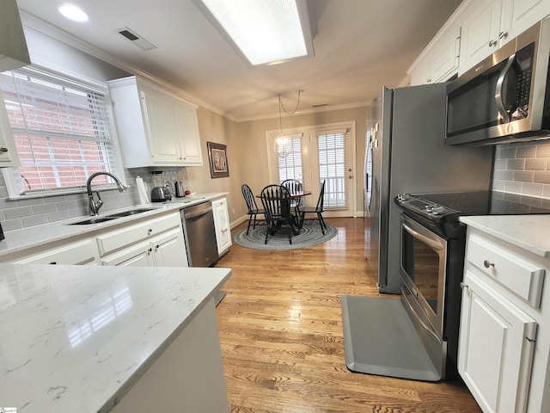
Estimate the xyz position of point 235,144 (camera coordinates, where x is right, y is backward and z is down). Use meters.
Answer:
(-0.88, -5.23, -1.39)

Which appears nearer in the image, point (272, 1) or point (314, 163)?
point (272, 1)

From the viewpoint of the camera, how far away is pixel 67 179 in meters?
1.94

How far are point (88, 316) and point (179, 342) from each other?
0.21m

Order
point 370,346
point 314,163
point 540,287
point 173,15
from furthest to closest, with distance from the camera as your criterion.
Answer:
point 314,163 → point 173,15 → point 370,346 → point 540,287

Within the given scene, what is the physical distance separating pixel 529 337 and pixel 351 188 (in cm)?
448

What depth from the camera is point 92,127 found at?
2.19 meters

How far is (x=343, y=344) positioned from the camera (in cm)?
155

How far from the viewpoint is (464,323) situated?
3.57 feet

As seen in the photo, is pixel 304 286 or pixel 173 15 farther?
pixel 304 286

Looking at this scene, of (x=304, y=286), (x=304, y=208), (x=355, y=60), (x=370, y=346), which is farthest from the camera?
(x=304, y=208)

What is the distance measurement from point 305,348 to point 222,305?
87 centimetres

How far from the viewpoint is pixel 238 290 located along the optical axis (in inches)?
92.3

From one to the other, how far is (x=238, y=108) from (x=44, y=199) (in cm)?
350

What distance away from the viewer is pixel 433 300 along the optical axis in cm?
128

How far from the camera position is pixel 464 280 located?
1.08m

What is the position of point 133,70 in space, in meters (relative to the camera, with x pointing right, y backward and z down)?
(-1.58, -2.59, -1.51)

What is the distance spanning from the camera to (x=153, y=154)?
2.42 meters

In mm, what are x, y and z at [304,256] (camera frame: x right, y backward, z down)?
(391, -3057, 664)

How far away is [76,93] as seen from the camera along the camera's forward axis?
2.07 metres

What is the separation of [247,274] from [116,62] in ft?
8.67

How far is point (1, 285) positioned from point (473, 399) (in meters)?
2.05

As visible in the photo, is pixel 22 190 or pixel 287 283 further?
pixel 287 283
